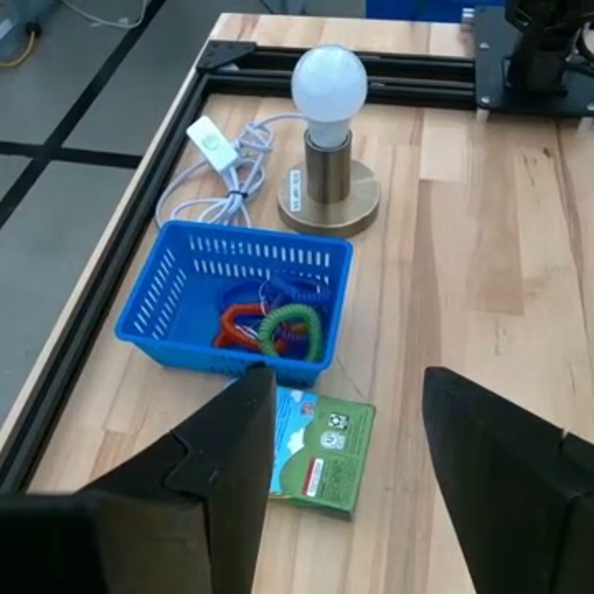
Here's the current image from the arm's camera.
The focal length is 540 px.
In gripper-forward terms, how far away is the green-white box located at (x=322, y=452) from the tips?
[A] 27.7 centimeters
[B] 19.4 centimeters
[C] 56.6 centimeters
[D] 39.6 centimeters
[B] 19.4 centimeters
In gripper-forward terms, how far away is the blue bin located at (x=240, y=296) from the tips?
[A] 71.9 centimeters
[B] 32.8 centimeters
[B] 32.8 centimeters
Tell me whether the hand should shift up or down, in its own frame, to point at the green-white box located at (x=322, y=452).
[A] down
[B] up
[A] down
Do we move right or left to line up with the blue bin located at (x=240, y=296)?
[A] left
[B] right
[A] left
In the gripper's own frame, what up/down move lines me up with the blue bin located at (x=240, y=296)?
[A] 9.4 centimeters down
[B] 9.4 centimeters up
[A] 9.4 centimeters down
